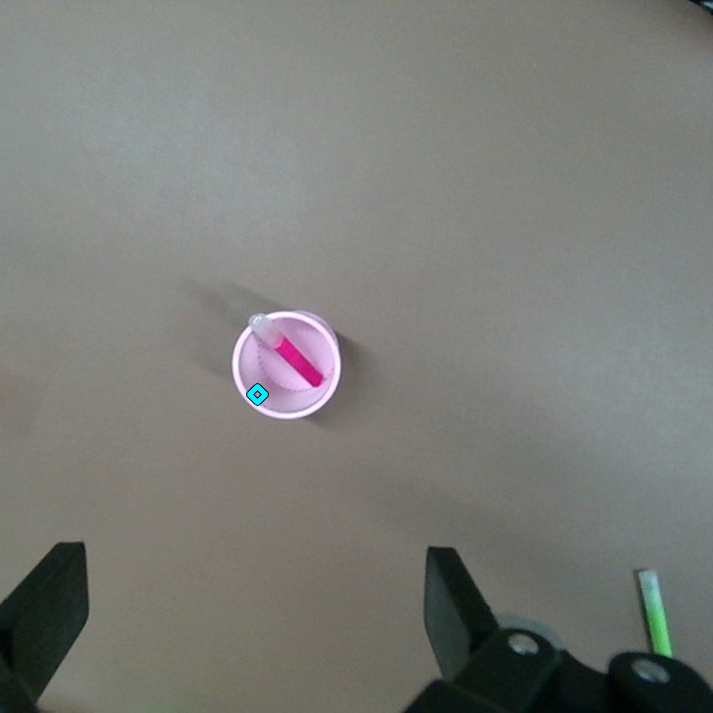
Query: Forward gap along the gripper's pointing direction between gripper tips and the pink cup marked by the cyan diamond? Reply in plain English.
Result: Measured along the approach axis, the fingertips are short of the pink cup marked by the cyan diamond by 0.347 m.
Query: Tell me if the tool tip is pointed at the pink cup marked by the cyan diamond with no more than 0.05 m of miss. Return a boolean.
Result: True
